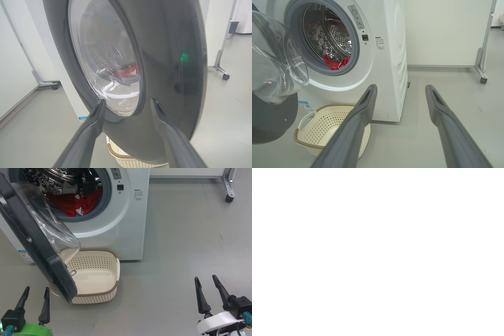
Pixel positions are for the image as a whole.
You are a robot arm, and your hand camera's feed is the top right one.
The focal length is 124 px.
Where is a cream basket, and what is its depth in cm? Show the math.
Position in the image: (318, 140)
Edge pixels: (303, 146), (334, 104)
Size in the image = √((334 - 303)² + (146 - 104)²) = 52 px
True size ≈ 23.1 cm
Distance = focal length · true size / size in the image = 124 · 23.1 / 52 = 55.1 cm
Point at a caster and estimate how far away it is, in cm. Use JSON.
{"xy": [483, 80], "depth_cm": 92.6}
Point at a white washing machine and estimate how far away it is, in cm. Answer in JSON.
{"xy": [389, 49], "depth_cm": 45.4}
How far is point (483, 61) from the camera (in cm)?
102.3
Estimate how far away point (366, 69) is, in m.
0.535
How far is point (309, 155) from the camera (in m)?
0.571
